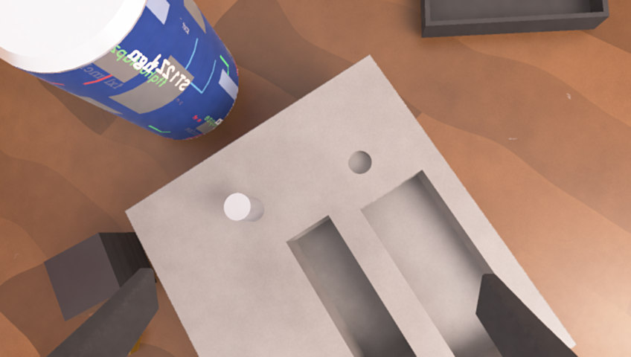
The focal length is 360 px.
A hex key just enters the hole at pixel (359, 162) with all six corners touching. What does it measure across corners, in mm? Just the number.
11

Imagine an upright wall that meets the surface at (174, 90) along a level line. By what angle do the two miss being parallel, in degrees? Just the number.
0

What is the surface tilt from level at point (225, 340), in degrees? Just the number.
0

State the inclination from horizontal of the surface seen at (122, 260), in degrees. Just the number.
90

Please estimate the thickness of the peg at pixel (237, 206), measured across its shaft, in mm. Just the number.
11

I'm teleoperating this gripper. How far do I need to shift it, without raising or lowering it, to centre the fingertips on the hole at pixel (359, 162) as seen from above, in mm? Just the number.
52

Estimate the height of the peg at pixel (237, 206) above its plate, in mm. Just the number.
22

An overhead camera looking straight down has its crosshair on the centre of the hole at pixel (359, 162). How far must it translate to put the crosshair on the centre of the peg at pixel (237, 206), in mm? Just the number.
54

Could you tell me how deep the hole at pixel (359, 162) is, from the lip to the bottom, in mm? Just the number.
5

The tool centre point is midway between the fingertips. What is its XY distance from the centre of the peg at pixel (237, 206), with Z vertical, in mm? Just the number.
45

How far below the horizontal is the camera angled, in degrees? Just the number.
80

